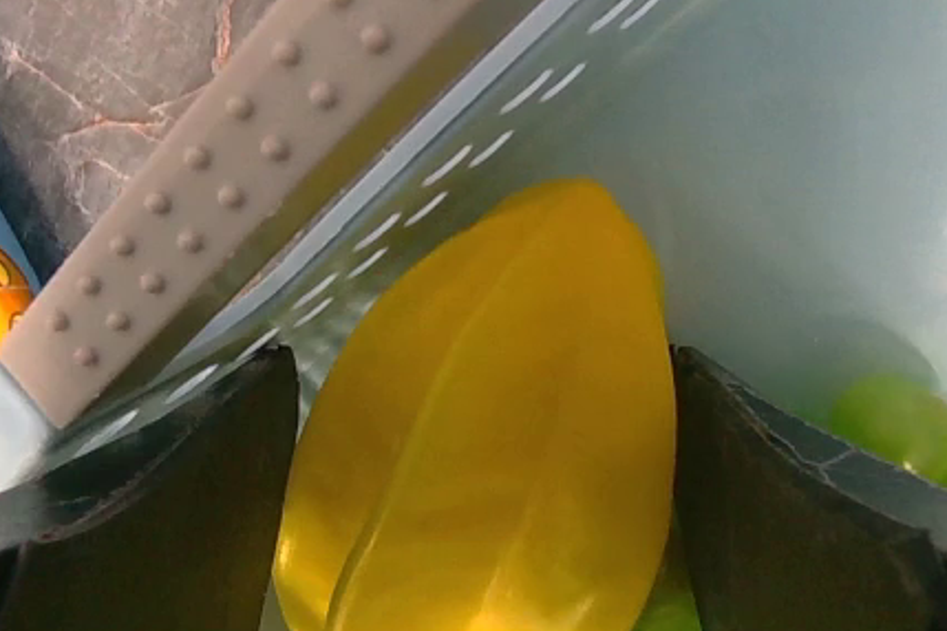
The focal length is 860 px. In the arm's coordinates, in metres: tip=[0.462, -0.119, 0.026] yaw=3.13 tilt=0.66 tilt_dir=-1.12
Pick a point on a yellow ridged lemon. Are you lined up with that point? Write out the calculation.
Yellow ridged lemon: at (488, 435)
Spot straight below the gripper: (477, 358)
Gap right in the picture ≈ 0.013 m
Gap up in the picture ≈ 0.005 m (measured in the arm's xy plane; from this camera angle, the point appears below the landing spot)
Picture right, in the arm's axes = (cos(yaw), sin(yaw)) = (cos(3.13), sin(3.13)) = (-1.000, 0.012)
Picture up, in the arm's axes = (-sin(yaw), cos(yaw)) = (-0.012, -1.000)
Move = gap right × picture right + gap up × picture up = 0.013 × (-1.000, 0.012) + 0.005 × (-0.012, -1.000) = (-0.013, -0.005) m
Goal = tip + move = (0.462, -0.119) + (-0.013, -0.005) = (0.449, -0.124) m
Length of the move = √((-0.013)² + (-0.005)²) = 0.014 m
Lined up (within 0.02 m)? 0.014 < 0.02, so yes
